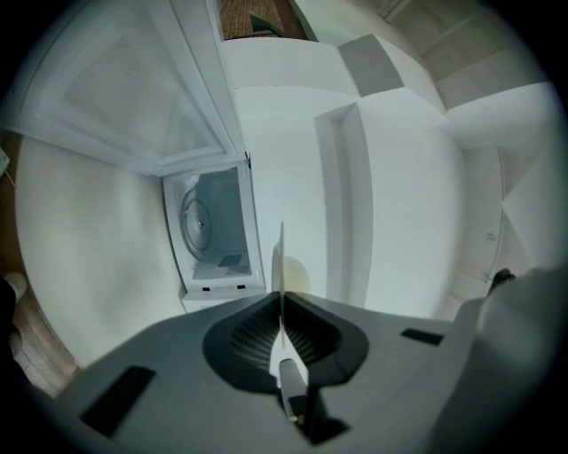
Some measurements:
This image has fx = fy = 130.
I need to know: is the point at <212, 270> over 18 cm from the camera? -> yes
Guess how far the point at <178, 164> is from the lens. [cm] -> 22.8 cm
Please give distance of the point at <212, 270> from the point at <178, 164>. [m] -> 0.281 m
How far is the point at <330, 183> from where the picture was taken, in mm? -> 618 mm
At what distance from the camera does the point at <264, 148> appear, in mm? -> 548 mm
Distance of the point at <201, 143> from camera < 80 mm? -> no
